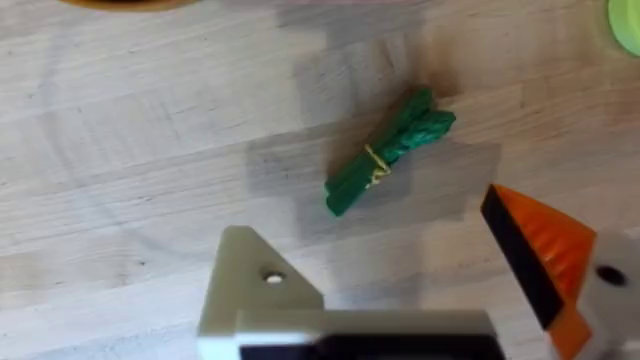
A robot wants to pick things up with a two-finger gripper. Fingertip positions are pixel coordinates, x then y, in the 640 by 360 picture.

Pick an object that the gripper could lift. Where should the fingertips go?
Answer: [[359, 130], [399, 171]]

